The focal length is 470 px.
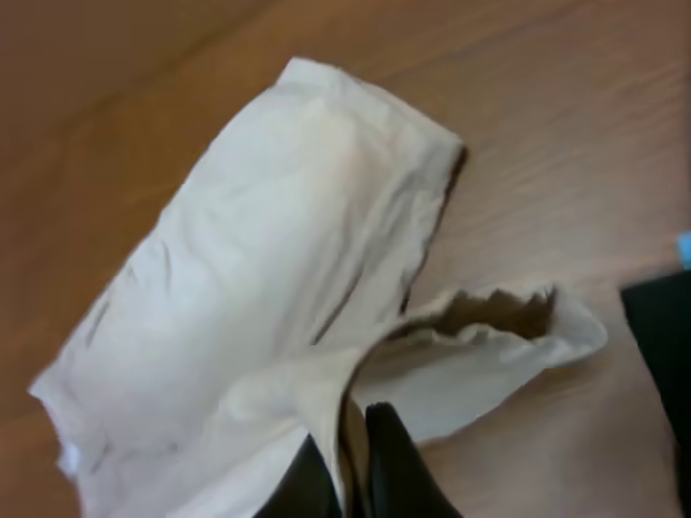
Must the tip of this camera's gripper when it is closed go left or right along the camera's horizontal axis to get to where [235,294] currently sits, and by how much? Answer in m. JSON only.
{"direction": "left", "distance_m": 0.108}

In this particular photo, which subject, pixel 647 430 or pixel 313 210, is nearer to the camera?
pixel 647 430

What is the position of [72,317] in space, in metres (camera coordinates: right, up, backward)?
(-0.338, -0.072, -0.585)

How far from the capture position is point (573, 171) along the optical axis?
35.4 cm

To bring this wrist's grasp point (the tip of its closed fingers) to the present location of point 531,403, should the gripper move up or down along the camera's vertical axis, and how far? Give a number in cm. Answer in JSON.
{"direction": "down", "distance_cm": 7.3}

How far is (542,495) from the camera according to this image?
1.084 ft

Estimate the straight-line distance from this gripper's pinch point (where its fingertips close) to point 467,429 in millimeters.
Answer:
297

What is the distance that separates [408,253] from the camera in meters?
0.396

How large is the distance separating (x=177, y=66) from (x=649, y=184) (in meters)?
0.520

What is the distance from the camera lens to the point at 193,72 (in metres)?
0.558

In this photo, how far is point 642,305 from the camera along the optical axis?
12.11 inches

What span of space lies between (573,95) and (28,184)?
2.317 feet

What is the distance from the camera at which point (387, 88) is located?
1.436 ft

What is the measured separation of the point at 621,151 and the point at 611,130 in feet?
0.063

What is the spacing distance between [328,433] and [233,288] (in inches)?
15.44

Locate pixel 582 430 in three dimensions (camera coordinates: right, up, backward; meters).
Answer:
(0.168, -0.122, -0.325)

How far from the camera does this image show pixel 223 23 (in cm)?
53.5

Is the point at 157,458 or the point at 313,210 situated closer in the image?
the point at 313,210

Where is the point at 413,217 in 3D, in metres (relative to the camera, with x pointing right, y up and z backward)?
(0.059, 0.035, -0.397)

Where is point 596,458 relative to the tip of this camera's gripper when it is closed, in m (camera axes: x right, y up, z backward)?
(0.173, -0.104, -0.224)

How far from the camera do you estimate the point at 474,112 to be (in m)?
0.397

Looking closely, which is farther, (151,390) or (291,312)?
(151,390)

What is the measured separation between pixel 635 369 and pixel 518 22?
293mm

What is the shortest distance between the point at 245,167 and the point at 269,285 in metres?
0.113

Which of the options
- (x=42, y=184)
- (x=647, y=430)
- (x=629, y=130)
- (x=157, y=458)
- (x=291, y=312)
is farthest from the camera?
(x=42, y=184)

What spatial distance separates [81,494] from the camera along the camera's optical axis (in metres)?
0.521

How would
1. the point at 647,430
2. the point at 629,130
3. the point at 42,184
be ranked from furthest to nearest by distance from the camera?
the point at 42,184, the point at 629,130, the point at 647,430
